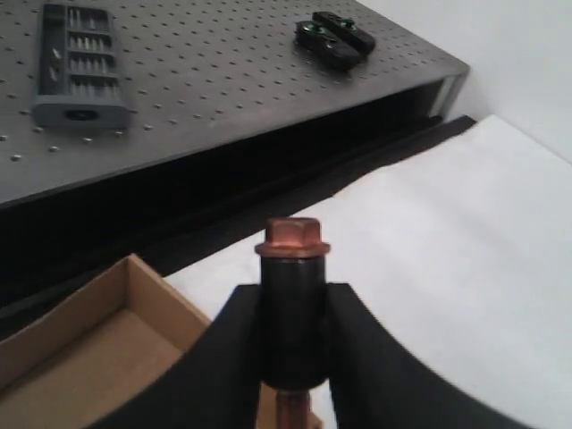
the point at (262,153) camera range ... 0.425 meters.
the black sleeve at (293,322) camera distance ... 0.107 meters.
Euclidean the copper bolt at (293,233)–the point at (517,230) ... 0.445 meters.
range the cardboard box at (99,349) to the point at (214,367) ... 0.235 meters.
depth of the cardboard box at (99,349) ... 0.277 meters.
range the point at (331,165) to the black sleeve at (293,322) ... 0.408 meters.
